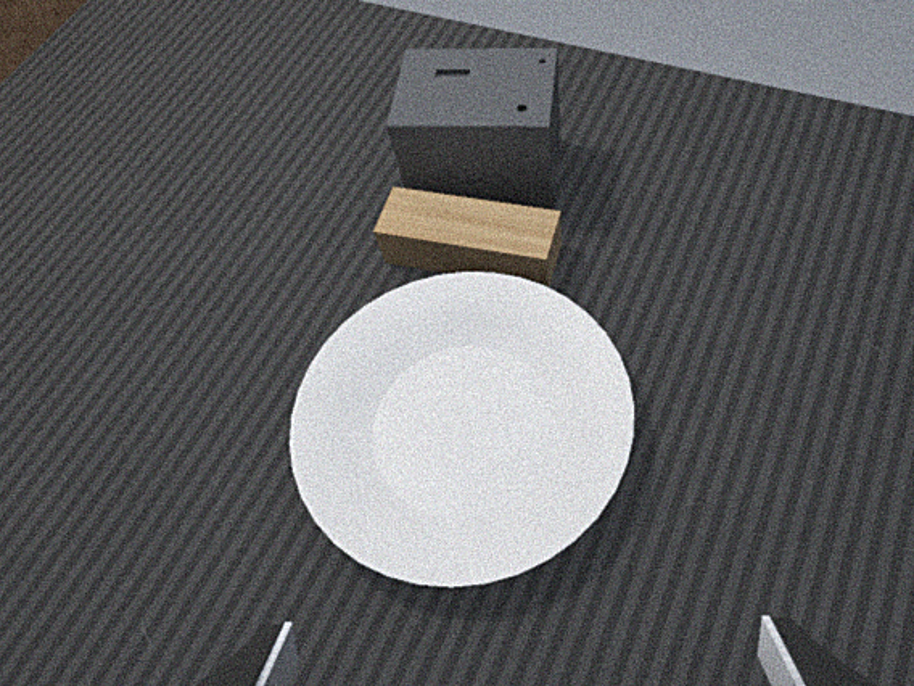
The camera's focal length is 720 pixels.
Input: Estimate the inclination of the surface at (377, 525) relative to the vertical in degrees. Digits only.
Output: 60
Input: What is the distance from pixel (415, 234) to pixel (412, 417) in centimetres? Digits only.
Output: 11.5
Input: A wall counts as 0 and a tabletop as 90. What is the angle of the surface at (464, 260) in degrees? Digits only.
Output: 0
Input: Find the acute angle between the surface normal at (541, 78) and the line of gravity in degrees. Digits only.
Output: 0
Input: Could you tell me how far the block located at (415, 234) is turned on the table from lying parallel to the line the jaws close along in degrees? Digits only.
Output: 16
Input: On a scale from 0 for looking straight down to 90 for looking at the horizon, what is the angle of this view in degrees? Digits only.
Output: 33
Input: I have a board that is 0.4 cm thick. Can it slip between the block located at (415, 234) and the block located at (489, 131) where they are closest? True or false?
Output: true
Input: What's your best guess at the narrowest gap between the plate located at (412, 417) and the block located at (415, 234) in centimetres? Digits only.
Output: 1.0
